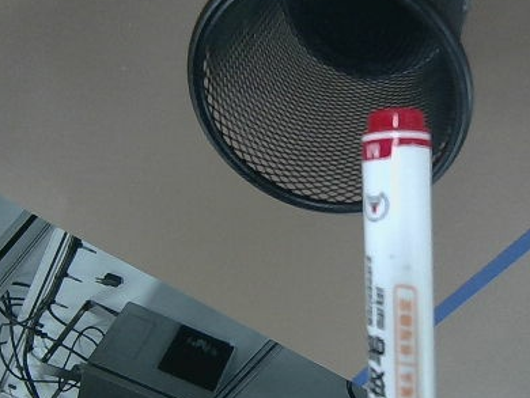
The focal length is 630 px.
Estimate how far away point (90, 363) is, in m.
1.439
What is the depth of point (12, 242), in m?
1.016
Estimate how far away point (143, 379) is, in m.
1.471
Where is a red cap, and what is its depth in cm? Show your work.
Location: (392, 117)
Opposite edges: (368, 120), (424, 119)
Apparent span = √((424 - 368)² + (120 - 119)²) = 56 px
True span ≈ 1.1 cm
Depth = focal length · true span / apparent span = 630 · 1.1 / 56 = 12.4 cm
